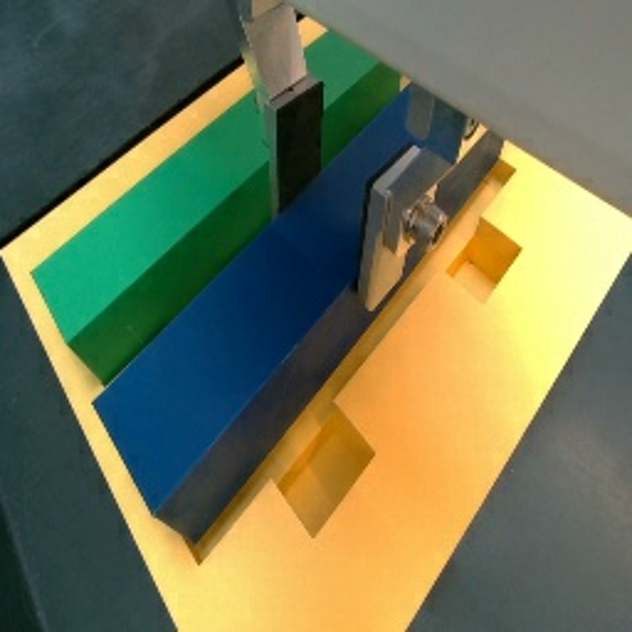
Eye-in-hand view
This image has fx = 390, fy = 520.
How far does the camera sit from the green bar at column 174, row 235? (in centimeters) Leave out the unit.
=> 16
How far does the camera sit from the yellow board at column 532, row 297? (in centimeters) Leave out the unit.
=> 17
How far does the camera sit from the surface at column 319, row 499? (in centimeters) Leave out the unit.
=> 16
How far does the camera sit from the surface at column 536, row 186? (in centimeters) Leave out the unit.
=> 19
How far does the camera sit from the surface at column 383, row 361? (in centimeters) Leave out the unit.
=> 16
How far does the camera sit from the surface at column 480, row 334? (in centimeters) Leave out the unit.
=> 16
